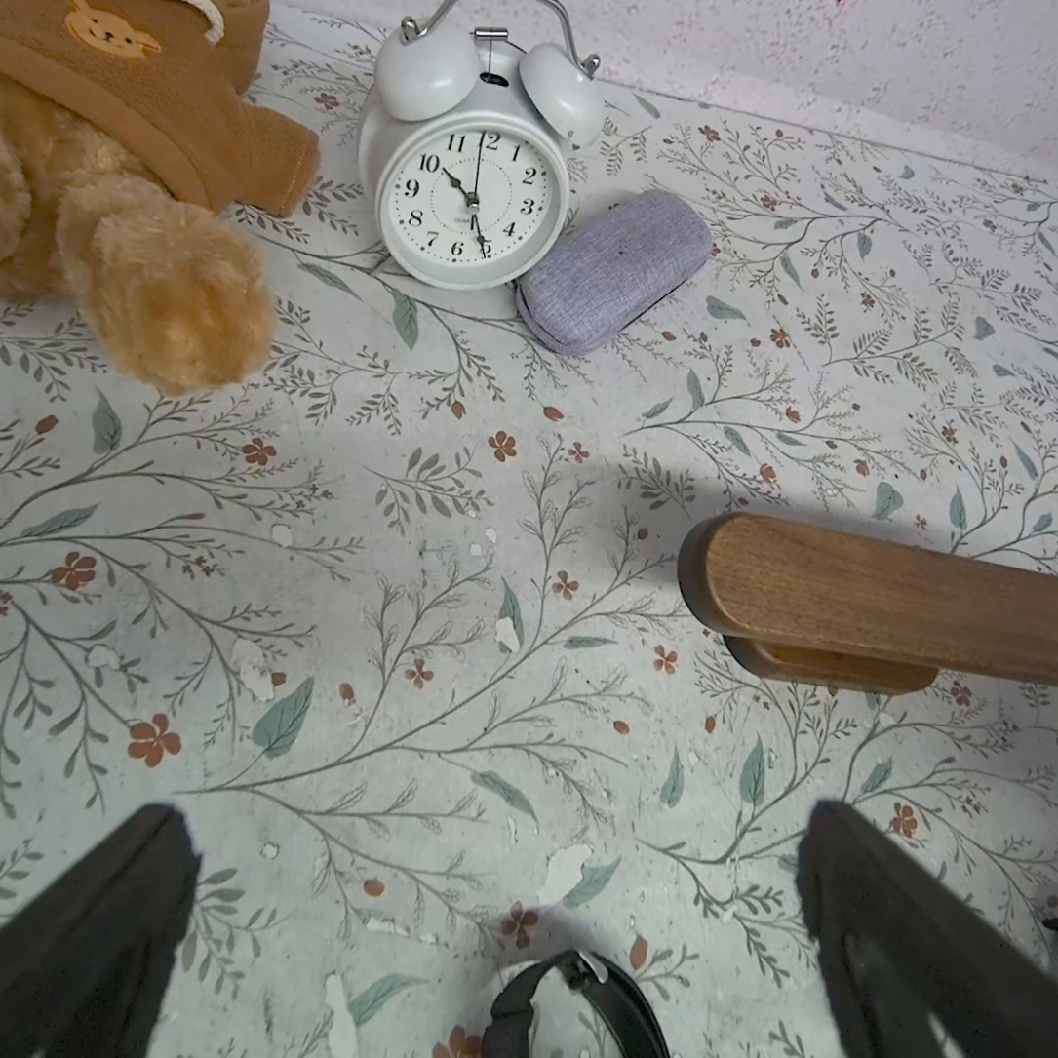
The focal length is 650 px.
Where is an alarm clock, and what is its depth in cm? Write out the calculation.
Pixel: (474, 117)
Opposite edges: (365, 105), (566, 157)
Span in pixels = √((566 - 365)² + (157 - 105)²) = 208 px
True span ≈ 10.1 cm
Distance from the camera = focal length · true span / span in pixels = 650 · 10.1 / 208 = 31.6 cm
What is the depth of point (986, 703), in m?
0.371
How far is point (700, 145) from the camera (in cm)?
51.1
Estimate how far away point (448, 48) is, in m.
0.281
